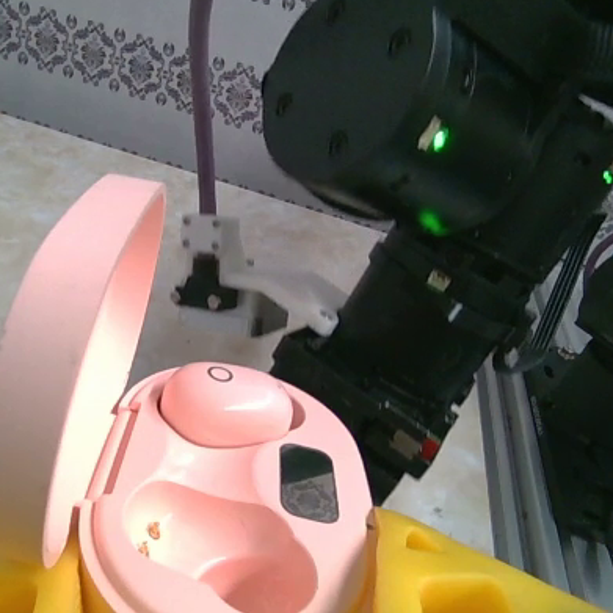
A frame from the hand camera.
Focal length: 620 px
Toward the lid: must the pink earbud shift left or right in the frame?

left

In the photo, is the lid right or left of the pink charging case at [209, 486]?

left

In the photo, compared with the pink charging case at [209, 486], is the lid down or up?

up

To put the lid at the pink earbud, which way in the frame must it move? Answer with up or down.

down

